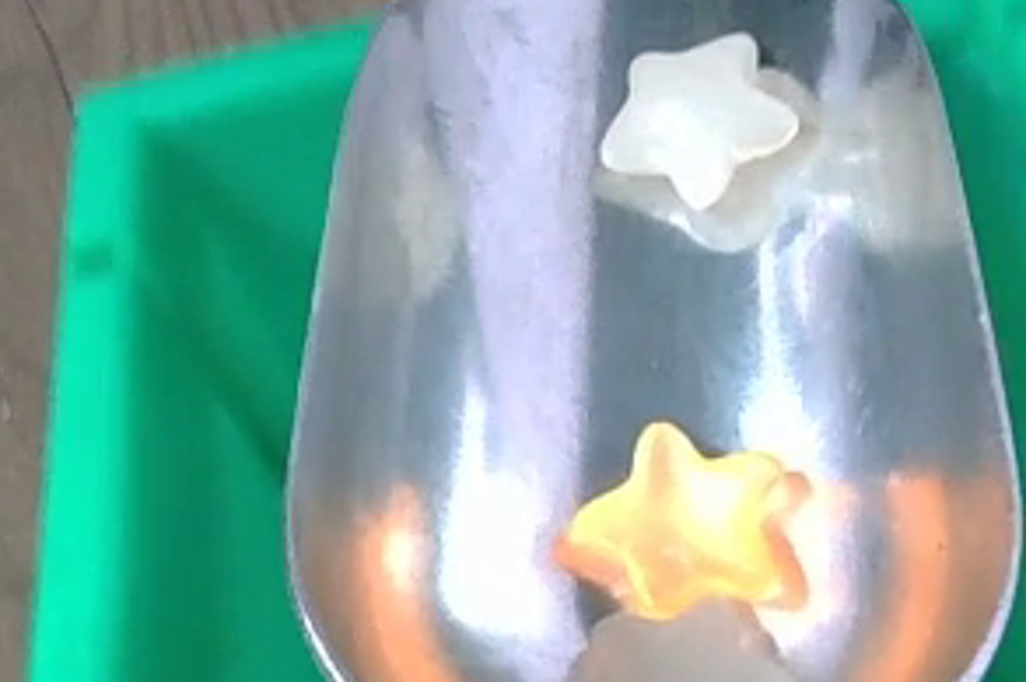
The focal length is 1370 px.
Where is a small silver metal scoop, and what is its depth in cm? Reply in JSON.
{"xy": [530, 306], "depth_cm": 12.8}
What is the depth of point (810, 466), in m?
0.118
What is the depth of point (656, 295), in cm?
13.0
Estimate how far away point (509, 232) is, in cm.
13.3
